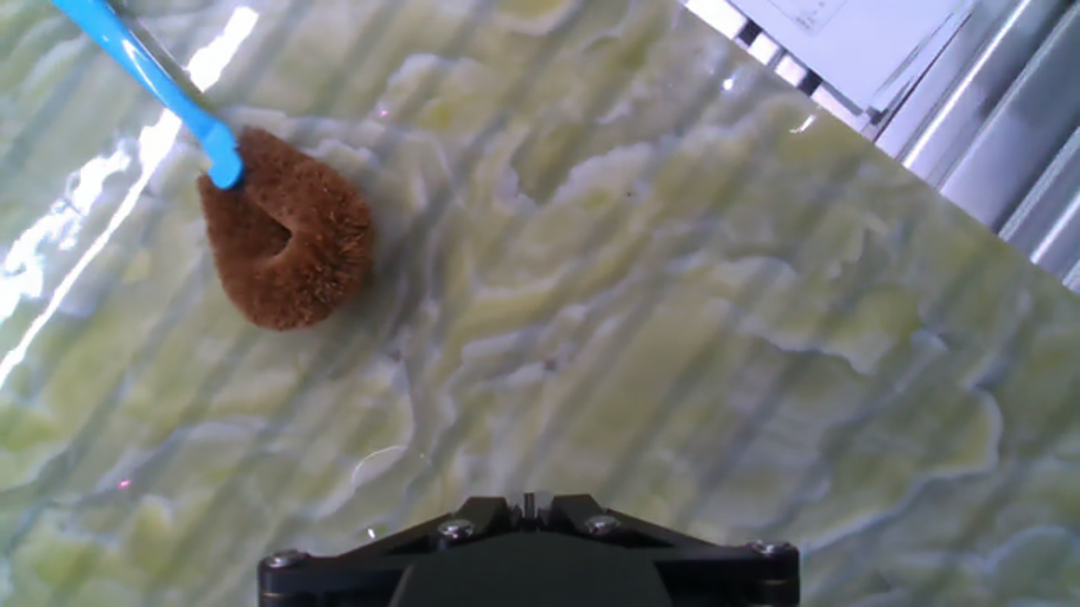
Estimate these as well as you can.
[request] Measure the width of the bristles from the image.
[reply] Approx. 80 mm
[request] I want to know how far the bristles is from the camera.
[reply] Approx. 364 mm
